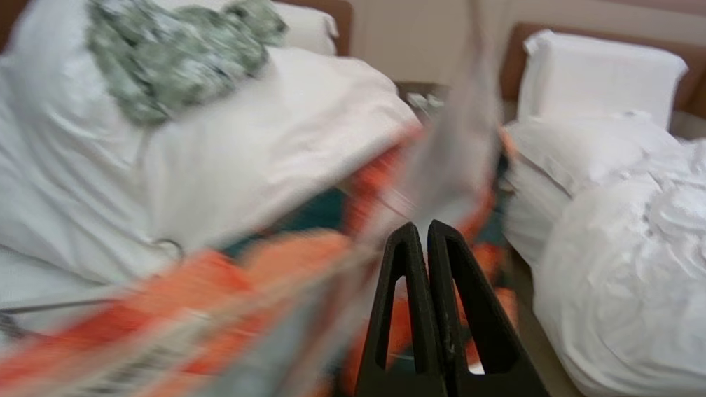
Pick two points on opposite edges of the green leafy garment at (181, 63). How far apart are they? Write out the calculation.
Physical span: about 29.3 cm
Edge pixels: (97, 63), (265, 63)
Span in the image = 265 - 97 = 168 px
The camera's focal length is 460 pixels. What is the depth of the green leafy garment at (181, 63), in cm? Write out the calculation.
Distance = focal length * physical span / span in the image = 460 * 29.3 / 168 = 80.2 cm
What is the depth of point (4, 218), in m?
0.848
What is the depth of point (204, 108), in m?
0.835
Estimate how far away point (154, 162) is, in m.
0.815
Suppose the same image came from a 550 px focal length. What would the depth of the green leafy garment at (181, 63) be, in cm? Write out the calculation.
Distance = focal length * physical span / span in the image = 550 * 29.3 / 168 = 95.9 cm
